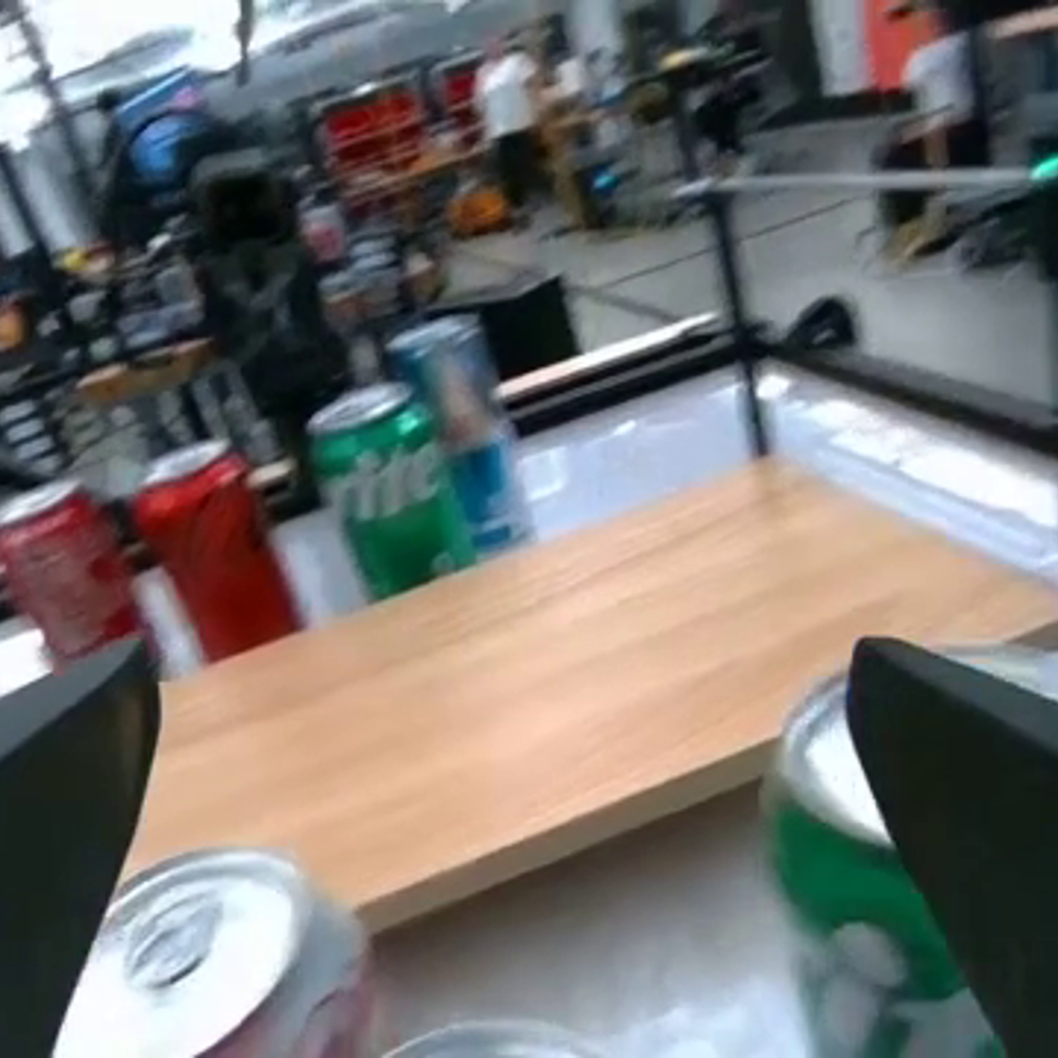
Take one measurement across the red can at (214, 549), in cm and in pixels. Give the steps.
True span ≈ 6.0 cm
Edges: (161, 567), (270, 531)
Apparent span = √((270 - 161)² + (567 - 531)²) = 115 px
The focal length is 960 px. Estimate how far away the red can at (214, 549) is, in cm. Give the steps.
Distance = focal length × true span / apparent span = 960 × 6.0 / 115 = 50.1 cm
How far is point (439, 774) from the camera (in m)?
0.302
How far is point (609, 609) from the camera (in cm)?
36.1
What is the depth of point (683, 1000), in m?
0.260
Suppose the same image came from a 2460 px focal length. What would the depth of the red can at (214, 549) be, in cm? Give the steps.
Distance = focal length × true span / apparent span = 2460 × 6.0 / 115 = 128.3 cm
